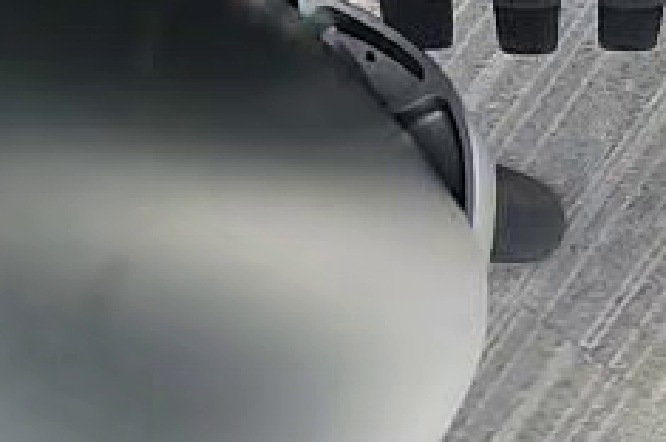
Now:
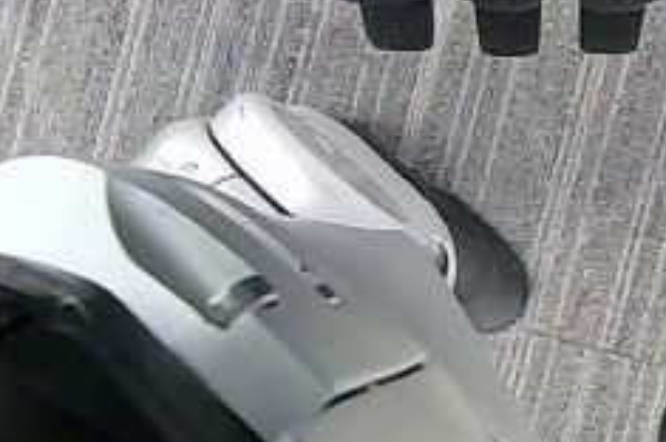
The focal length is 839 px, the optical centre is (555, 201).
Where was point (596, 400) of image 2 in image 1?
[555, 390]
